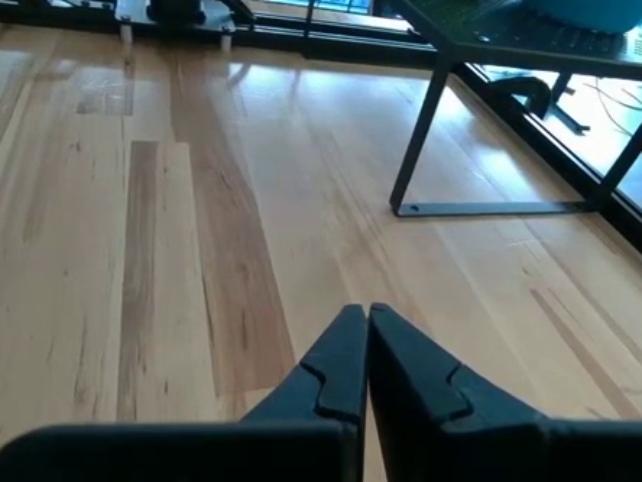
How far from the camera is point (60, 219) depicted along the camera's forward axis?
0.298 meters

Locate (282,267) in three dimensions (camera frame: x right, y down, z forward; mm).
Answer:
(-25, 17, 305)

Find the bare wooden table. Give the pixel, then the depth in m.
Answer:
(71, 199), 0.315 m

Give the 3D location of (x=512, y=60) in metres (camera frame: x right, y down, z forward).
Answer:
(0.123, -0.116, 0.299)

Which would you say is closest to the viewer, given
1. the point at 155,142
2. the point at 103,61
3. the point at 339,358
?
the point at 339,358

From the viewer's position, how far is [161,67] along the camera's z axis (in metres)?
0.486

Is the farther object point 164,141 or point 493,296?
point 164,141

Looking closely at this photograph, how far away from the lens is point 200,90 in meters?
0.466

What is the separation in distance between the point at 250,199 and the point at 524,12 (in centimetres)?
26.7

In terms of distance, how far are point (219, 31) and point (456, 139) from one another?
0.295m

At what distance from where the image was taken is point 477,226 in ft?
1.254

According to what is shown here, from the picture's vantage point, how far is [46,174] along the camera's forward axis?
0.329 m

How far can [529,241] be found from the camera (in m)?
0.381

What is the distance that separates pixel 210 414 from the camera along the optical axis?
0.729 feet

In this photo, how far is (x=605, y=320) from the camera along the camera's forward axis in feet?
1.068

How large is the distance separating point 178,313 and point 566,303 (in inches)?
10.41

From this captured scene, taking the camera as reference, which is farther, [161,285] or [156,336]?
[161,285]

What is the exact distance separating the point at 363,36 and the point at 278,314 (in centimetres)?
49.5
